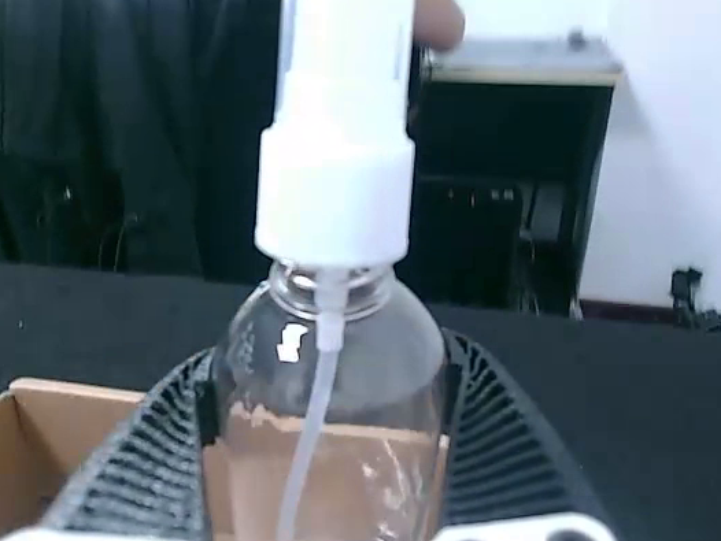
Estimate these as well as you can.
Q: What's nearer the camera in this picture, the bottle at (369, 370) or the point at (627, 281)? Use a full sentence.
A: The nearer to the camera, of the bottle at (369, 370) and the point at (627, 281), is the bottle at (369, 370).
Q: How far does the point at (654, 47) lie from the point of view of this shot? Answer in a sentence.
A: The distance from the camera to the point at (654, 47) comes out to 1.36 m.
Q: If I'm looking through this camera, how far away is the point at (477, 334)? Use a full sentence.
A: The point at (477, 334) appears at a camera distance of 0.31 m.
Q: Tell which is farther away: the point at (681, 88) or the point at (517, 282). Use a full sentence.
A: Between the point at (681, 88) and the point at (517, 282), the greater distance from the camera belongs to the point at (517, 282).
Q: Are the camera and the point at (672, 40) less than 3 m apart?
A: Yes
